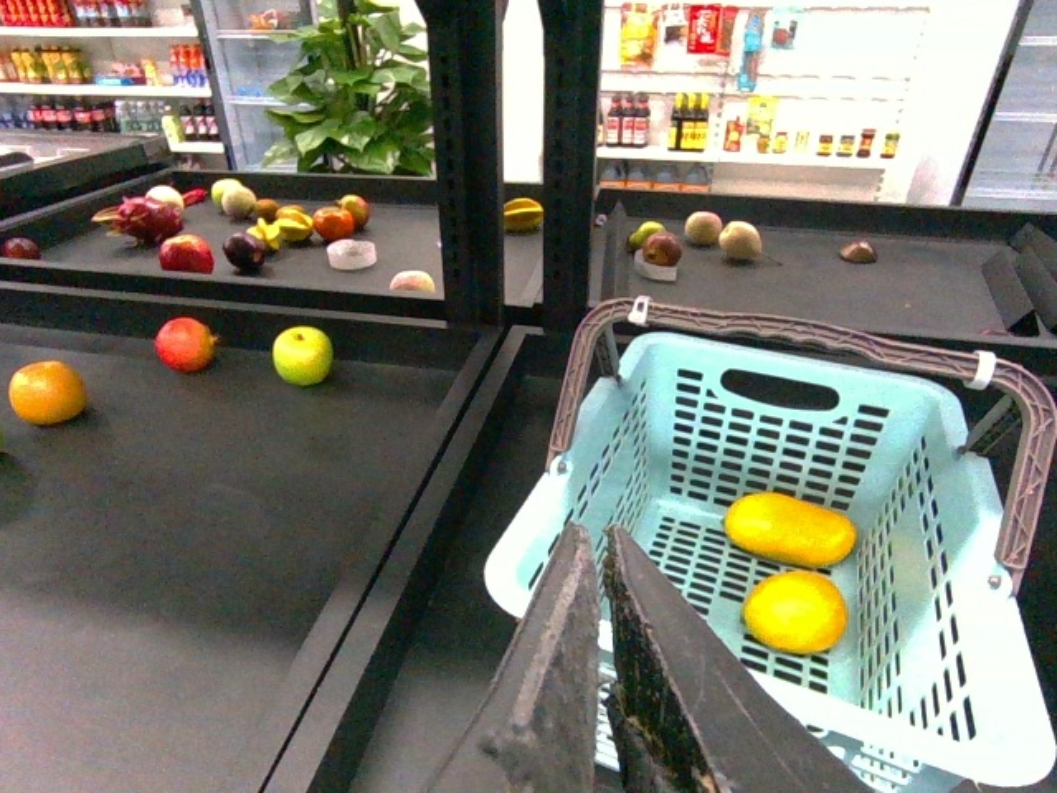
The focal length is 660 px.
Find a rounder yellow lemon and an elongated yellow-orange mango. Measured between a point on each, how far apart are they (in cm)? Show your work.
Rounder yellow lemon: pixel (795, 610), depth ~ 54.4 cm
Elongated yellow-orange mango: pixel (791, 531), depth ~ 61.6 cm
Difference in the image plane ~ 5.8 cm
Depth difference = 61.6 - 54.4 = 7.2 cm
Total distance = sqrt(difference in the image plane**2 + depth difference**2) = sqrt(5.8**2 + 7.2**2) = 9.2 cm
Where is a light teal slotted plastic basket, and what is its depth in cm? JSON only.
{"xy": [659, 433], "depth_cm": 68.9}
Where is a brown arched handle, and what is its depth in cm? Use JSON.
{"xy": [791, 336], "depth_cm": 40.8}
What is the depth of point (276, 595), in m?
0.600
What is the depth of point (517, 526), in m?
0.428
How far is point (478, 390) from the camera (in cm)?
82.4
